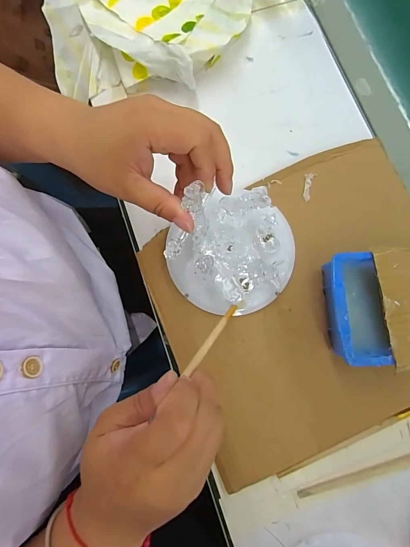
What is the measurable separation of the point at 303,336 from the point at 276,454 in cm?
11.1

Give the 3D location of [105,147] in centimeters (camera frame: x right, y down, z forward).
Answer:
(-6.4, -8.2, 20.0)

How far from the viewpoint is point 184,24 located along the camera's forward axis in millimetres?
326

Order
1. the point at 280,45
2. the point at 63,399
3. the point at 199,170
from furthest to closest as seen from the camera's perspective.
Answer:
1. the point at 280,45
2. the point at 63,399
3. the point at 199,170

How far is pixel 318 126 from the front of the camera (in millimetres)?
352

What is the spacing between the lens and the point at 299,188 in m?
0.342

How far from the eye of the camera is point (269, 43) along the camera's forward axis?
359mm

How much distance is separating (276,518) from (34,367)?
0.855ft

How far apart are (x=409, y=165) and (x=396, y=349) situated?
0.215 metres

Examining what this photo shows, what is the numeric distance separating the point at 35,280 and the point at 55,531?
166mm

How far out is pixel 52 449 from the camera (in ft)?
0.742

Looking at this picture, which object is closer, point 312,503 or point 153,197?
point 153,197

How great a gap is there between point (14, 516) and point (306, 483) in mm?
240

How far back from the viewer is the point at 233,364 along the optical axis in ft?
1.068

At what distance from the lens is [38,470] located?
0.706 feet

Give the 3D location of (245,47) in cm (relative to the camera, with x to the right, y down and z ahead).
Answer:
(4.9, -27.5, 36.1)

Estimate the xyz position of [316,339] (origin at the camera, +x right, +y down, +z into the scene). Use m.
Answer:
(0.113, 0.065, 0.330)

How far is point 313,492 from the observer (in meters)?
0.313

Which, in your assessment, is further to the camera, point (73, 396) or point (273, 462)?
point (273, 462)

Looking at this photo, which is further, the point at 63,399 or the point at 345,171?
the point at 345,171

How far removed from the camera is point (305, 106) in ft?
1.166

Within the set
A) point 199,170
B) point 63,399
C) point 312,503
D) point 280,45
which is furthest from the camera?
point 280,45

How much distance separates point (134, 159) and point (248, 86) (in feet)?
0.773
